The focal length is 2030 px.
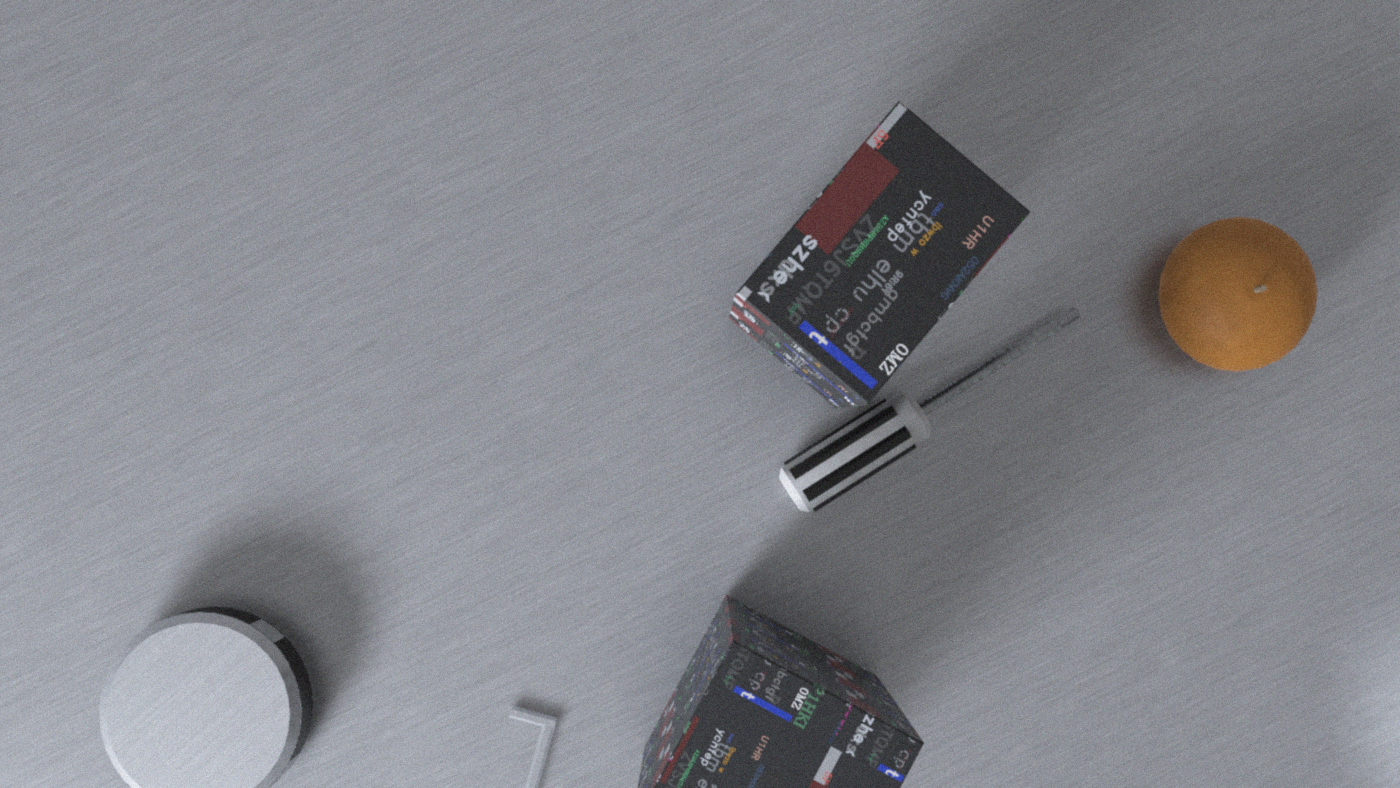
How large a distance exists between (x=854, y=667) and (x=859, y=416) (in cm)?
10.7

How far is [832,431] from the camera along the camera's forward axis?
876 mm

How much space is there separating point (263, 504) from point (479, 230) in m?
0.152

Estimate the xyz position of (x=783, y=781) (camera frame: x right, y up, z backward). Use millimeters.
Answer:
(29, -133, -698)

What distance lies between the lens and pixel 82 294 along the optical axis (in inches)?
35.00

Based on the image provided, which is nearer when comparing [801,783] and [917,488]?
[801,783]

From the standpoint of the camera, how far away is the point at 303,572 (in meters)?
0.887

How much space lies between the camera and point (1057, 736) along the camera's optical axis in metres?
0.886

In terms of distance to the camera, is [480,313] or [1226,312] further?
[480,313]

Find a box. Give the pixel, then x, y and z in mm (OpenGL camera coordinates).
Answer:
[876, 260], at (63, 47, -721)

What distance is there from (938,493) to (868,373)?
180mm

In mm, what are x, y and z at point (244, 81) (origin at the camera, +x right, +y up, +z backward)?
(-199, 137, -890)

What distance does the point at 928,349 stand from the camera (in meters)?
0.889

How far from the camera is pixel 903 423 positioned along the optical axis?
864mm

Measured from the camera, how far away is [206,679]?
851 millimetres

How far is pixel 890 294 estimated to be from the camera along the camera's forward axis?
721 millimetres

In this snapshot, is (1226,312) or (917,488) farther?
(917,488)

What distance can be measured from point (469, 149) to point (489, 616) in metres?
0.204
